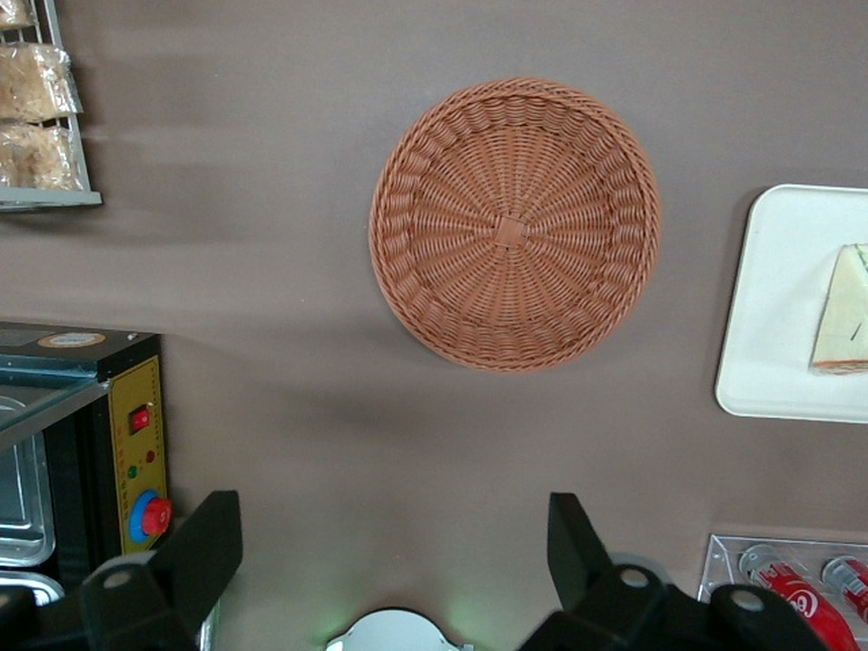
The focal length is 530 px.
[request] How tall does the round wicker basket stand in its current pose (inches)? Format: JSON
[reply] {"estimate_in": 2.3}
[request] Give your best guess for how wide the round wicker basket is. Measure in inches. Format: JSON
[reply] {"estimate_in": 11.4}
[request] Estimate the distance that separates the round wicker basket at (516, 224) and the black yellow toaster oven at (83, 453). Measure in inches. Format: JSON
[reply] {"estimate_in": 19.6}
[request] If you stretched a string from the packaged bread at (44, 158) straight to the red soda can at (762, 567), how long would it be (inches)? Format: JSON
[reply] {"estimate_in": 36.9}
